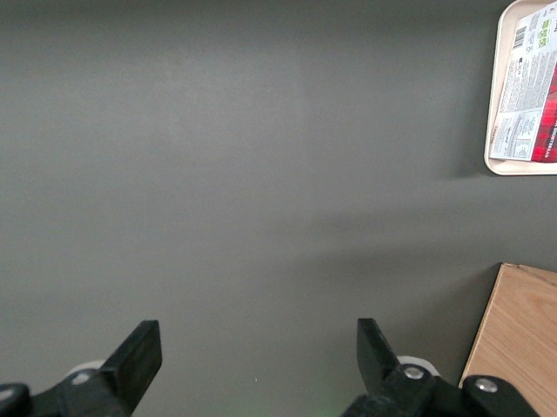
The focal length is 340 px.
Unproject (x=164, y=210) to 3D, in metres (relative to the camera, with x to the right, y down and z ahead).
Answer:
(-0.197, -0.004, 0.571)

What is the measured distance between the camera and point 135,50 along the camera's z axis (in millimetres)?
510

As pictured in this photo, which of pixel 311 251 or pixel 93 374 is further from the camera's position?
pixel 311 251

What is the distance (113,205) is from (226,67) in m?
0.295

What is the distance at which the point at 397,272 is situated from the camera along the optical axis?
0.599 m

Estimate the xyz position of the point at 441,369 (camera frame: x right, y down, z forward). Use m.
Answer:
(0.337, 0.329, 0.704)

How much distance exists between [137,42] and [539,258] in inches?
29.69

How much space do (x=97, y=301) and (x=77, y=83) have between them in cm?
37.3

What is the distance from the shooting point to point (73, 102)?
527mm

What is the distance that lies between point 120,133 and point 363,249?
44.8 centimetres

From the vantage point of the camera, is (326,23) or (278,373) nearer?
(326,23)

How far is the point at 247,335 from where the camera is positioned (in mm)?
631

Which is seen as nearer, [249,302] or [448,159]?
[448,159]

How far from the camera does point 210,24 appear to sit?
50.1 centimetres

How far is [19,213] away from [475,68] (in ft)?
2.543

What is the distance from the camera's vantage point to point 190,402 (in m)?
0.666

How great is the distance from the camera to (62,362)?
25.93 inches

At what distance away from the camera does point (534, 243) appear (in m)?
0.581

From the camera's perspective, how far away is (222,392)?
0.661 m

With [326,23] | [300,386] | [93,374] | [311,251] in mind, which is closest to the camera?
[93,374]

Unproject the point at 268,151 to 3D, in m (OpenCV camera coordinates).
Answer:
(-0.020, -0.100, 0.548)

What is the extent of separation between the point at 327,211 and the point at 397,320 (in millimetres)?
249

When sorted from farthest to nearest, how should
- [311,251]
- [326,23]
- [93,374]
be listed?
1. [311,251]
2. [326,23]
3. [93,374]
